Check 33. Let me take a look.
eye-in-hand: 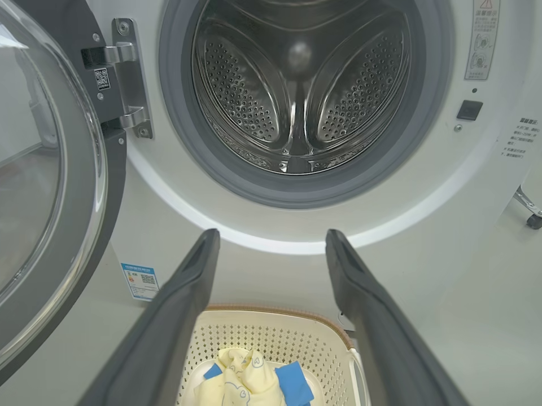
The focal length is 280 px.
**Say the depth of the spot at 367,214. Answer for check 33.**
roughly 15.9 inches

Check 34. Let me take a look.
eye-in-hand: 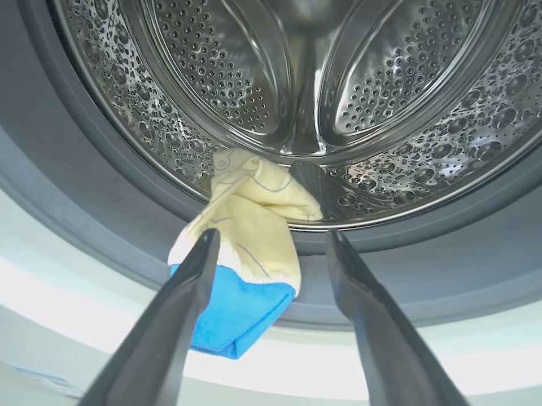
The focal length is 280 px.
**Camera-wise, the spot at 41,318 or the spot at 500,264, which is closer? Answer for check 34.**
the spot at 500,264

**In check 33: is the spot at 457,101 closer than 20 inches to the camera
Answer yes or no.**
yes

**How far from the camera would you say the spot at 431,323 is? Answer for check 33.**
roughly 24.0 inches

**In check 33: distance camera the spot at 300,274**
roughly 18.5 inches

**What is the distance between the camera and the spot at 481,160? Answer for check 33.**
roughly 12.7 inches

